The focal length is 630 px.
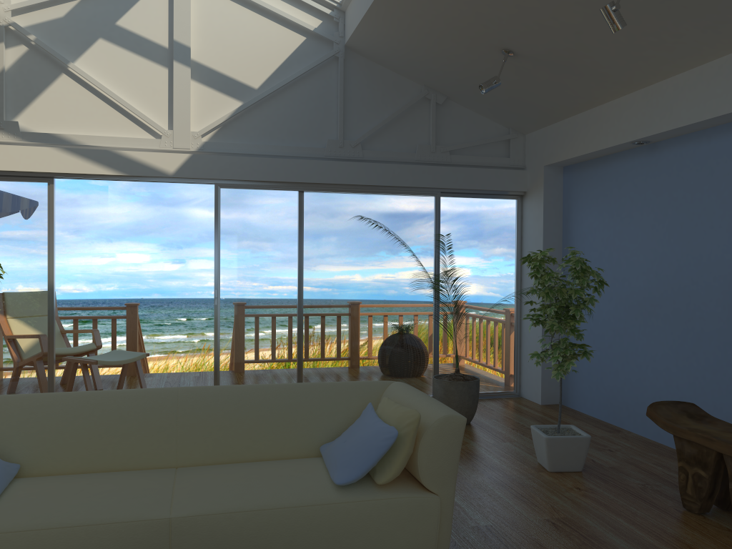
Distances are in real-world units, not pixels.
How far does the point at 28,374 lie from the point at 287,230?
7.94ft

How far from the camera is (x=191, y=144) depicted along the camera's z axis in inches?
211

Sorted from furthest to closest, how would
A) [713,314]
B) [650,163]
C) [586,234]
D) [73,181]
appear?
[73,181], [586,234], [650,163], [713,314]

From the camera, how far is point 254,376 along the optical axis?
5560 mm

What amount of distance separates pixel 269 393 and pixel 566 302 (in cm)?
198

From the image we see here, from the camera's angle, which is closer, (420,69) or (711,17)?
(711,17)

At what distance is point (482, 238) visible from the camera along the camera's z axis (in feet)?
20.1

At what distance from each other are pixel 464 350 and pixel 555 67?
2.71 meters

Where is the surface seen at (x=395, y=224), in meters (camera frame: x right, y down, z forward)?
(0.27, -0.47, 5.86)

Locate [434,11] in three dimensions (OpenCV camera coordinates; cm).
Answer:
(49, -189, 454)

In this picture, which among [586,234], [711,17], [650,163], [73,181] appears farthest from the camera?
[73,181]

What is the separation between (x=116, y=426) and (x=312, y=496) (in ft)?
3.42

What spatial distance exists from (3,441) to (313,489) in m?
1.42

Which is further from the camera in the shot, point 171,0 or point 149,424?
point 171,0

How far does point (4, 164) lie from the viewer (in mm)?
4973

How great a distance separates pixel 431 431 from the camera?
268cm

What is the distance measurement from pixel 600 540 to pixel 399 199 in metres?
3.57

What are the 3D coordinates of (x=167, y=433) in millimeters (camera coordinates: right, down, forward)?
(-937, 751, 2995)

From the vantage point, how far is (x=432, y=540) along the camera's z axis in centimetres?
264

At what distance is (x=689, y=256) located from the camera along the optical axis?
4341 mm

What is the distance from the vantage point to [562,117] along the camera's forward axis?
5.46 meters

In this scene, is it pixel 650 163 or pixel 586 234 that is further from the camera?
pixel 586 234

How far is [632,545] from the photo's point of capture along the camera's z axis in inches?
115
